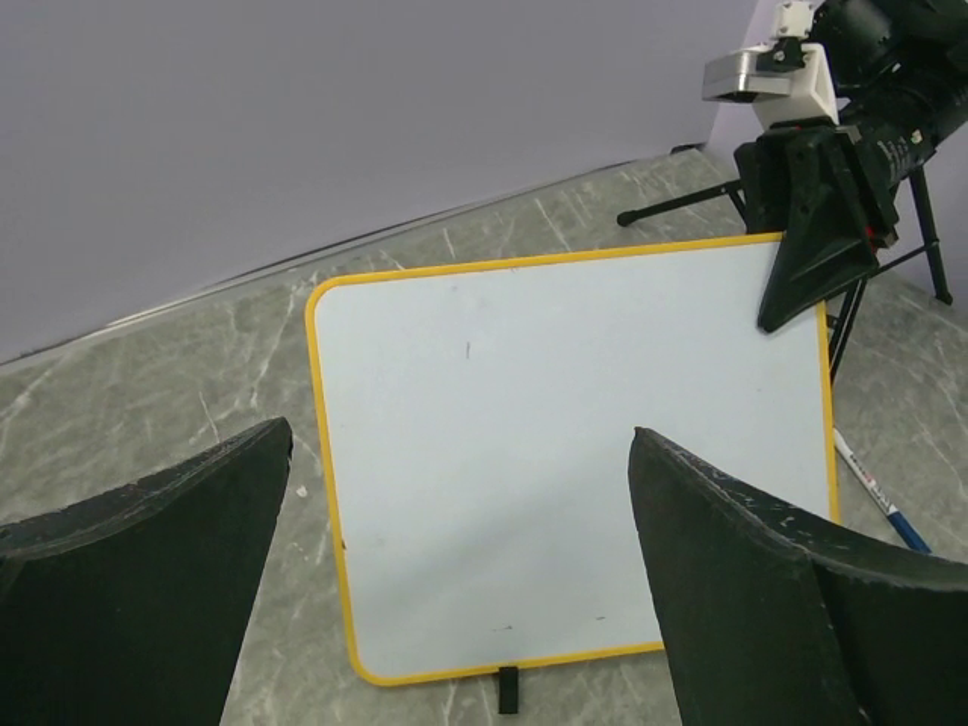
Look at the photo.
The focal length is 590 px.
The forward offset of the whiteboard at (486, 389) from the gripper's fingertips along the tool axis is 6.2 inches.
